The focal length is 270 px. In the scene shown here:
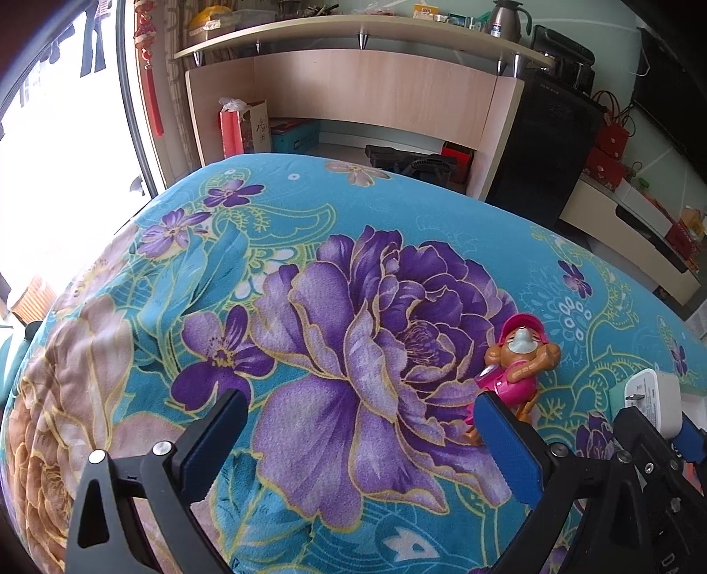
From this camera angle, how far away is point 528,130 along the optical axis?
2.347 ft

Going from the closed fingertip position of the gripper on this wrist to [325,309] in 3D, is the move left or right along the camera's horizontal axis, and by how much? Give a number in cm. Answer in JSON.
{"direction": "left", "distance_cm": 2.1}

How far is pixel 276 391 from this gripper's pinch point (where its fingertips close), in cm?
4.5

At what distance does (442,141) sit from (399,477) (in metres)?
1.440

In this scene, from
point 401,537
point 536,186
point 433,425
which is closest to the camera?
point 401,537

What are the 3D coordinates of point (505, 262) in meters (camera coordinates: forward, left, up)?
(0.213, -0.130, 0.044)

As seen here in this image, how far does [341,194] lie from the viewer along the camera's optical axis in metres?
0.254

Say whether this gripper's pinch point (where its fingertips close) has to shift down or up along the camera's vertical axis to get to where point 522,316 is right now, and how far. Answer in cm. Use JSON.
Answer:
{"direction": "up", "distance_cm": 3.2}

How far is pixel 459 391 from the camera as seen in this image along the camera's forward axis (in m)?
0.148

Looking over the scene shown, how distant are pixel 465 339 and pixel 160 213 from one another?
31.7cm

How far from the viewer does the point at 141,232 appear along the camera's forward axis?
0.204 meters

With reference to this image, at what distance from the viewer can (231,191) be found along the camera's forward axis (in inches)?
9.88

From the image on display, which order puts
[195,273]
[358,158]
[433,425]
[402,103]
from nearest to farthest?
[433,425] → [195,273] → [402,103] → [358,158]

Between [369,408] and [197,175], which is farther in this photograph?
[197,175]

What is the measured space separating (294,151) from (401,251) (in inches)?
52.35

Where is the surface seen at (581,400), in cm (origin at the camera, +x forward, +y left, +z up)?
(14.3, -16.5, -6.6)

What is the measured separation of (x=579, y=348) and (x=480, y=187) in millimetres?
809

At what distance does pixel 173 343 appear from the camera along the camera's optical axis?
5.51 inches

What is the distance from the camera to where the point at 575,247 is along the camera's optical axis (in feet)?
0.790

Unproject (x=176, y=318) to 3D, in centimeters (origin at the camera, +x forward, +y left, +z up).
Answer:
(14.7, 11.7, -0.5)

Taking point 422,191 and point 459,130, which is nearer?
point 422,191

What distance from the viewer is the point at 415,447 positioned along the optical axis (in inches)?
5.01

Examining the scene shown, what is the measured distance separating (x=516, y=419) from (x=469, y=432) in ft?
0.184

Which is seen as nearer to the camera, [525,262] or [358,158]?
[525,262]

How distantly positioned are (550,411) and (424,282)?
0.429 feet

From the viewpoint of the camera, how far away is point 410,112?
3.208ft

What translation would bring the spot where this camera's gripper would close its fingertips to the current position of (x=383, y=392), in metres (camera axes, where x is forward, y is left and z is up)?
(0.013, -0.014, -0.010)
